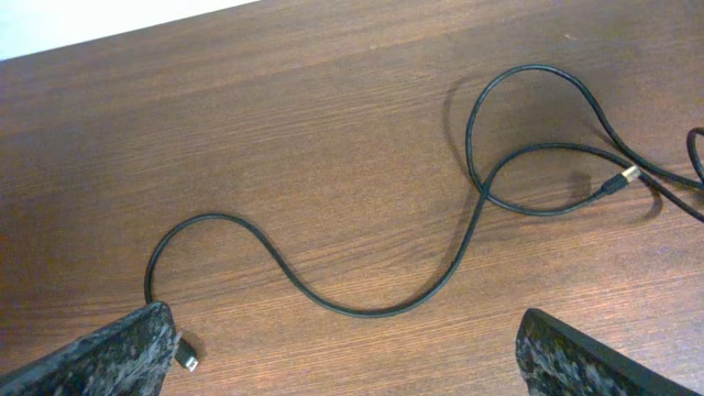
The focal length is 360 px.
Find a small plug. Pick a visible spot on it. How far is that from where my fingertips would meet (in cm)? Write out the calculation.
Where the fingertips would meet: pixel (349, 325), depth ~ 9.5 cm
Small plug: pixel (614, 185), depth ~ 33.6 cm
Forward = object depth - fingertip depth = 33.6 - 9.5 = 24.1 cm
Right of the fingertips ~ 25.0 cm
Down from the fingertips ~ -4.6 cm
Distance = sqrt(forward**2 + right**2 + down**2) = sqrt(24.1**2 + 25.0**2 + (-4.6)**2) = 35.0 cm
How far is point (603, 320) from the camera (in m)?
0.301
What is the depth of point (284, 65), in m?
0.464
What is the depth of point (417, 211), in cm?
36.1
